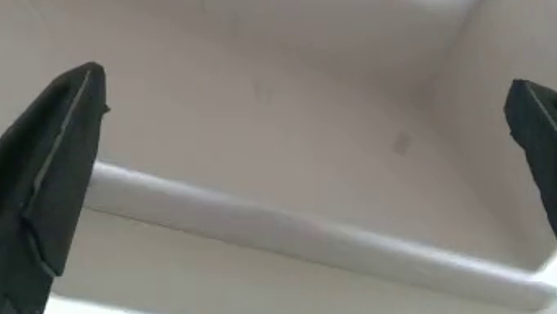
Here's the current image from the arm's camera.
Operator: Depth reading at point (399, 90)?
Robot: About 29.5 centimeters from the camera.
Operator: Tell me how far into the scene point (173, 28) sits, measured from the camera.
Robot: Depth: 25.1 centimeters.
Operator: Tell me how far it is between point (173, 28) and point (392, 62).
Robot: 11.8 centimeters or so.
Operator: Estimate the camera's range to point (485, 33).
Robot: Point (485, 33) sits about 25.3 centimeters away.
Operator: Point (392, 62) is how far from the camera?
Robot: It's 28.6 centimeters away.
